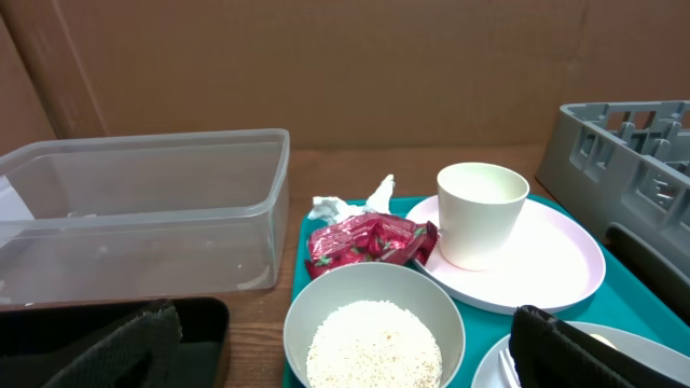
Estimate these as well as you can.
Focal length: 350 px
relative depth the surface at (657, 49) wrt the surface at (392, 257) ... 0.242 m
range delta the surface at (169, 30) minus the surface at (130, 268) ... 0.256 m
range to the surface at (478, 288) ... 0.314 m
